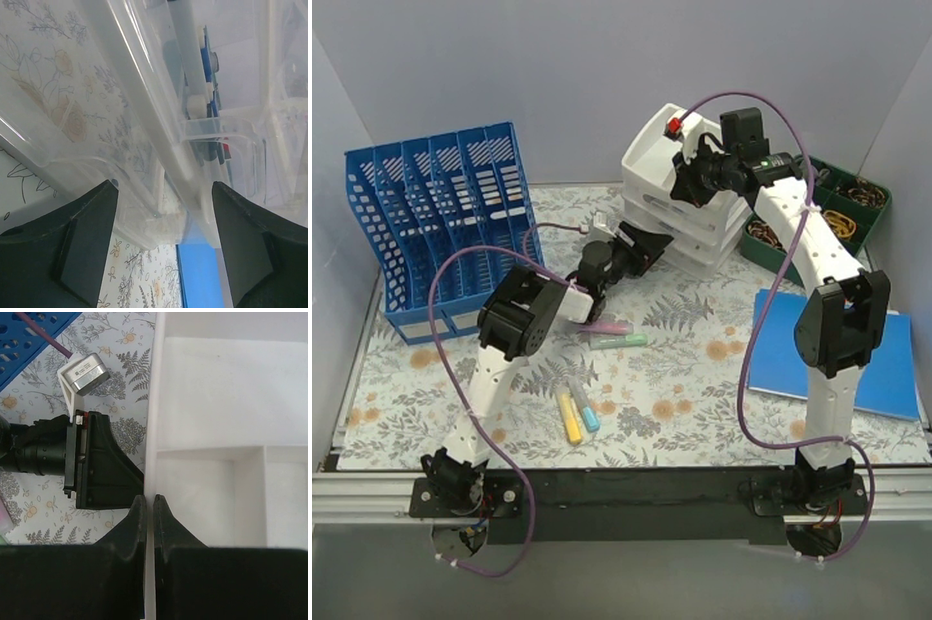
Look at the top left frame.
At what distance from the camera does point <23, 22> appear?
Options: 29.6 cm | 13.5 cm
13.5 cm
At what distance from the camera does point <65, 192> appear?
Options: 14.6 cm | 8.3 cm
14.6 cm
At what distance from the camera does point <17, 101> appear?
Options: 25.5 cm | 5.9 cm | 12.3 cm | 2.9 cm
12.3 cm
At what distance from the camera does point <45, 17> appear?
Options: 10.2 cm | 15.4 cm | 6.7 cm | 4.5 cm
15.4 cm
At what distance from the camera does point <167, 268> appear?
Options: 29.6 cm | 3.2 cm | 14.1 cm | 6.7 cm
29.6 cm
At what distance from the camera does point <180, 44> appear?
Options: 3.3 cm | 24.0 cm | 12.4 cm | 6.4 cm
12.4 cm
